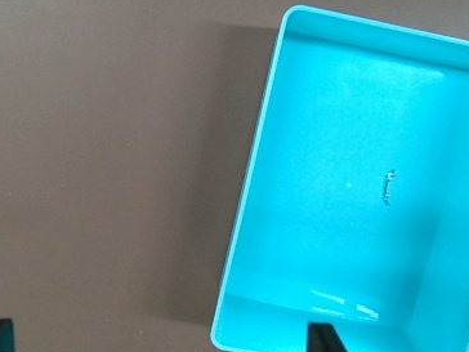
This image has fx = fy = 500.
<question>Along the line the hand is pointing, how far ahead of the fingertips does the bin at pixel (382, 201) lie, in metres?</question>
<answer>0.380</answer>
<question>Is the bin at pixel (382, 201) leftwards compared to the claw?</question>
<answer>No</answer>
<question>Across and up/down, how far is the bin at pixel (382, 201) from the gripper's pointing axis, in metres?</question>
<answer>right: 0.218 / down: 0.040</answer>
